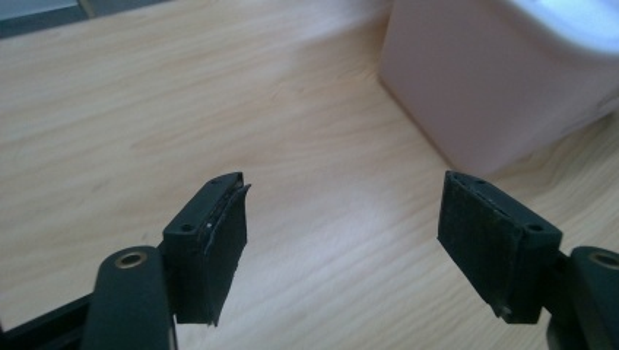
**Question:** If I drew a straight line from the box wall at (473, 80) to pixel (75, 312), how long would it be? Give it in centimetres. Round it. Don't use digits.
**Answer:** Twenty-five centimetres

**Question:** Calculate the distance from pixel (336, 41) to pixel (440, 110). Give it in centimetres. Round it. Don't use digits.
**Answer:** Fourteen centimetres

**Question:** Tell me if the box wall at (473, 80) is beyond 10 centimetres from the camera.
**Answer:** Yes

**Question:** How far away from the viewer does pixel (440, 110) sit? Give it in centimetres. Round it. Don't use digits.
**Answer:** Twenty-six centimetres

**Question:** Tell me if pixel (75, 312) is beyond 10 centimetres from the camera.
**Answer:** No

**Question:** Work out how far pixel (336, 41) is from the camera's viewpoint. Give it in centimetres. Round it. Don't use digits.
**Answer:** Thirty-four centimetres

